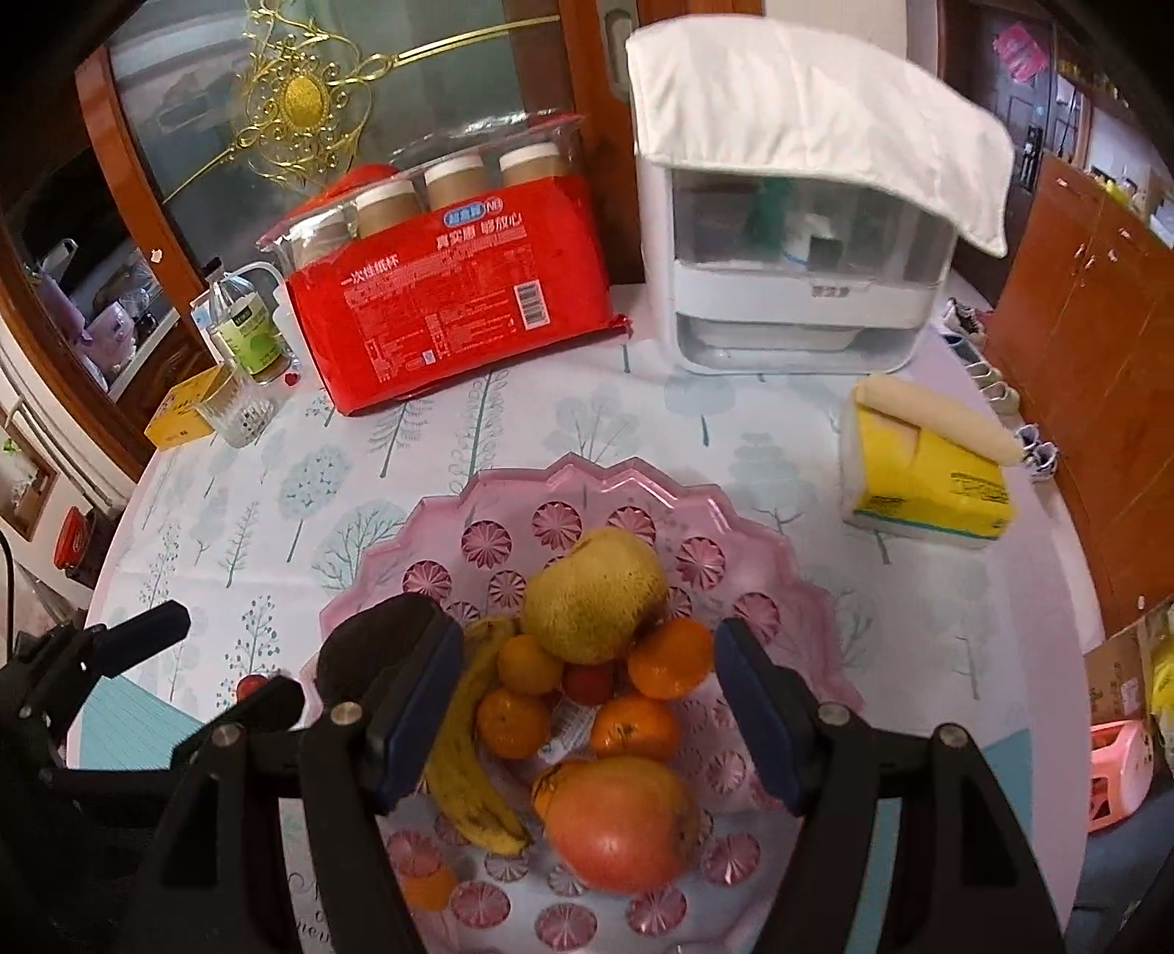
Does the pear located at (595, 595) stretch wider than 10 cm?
No

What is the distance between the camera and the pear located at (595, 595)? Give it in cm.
The pear located at (595, 595) sits about 19.2 cm away.

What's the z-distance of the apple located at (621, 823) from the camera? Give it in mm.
The depth is 143 mm.

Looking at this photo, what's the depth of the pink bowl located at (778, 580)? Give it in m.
Somewhere near 0.207 m.

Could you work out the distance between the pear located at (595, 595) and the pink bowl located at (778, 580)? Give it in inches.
About 3.7 in apart.

